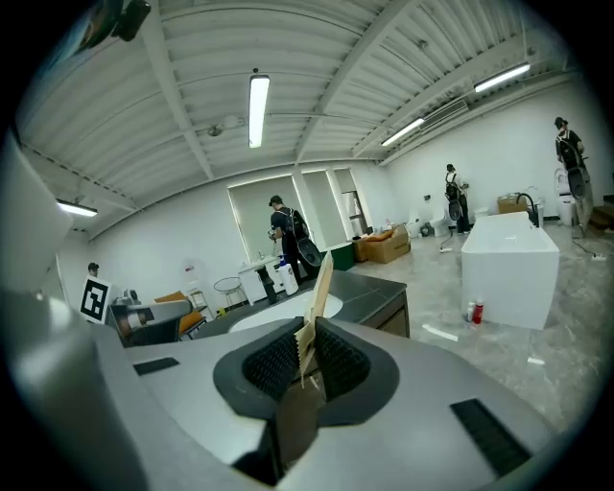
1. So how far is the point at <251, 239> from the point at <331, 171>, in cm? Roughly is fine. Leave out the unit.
282
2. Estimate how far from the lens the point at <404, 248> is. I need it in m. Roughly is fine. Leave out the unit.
2.75
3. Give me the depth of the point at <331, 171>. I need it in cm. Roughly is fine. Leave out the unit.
379
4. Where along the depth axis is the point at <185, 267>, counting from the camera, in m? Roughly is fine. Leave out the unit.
2.35
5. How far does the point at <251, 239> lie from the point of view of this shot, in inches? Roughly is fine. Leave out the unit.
122
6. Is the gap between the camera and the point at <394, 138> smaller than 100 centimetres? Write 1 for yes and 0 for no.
0
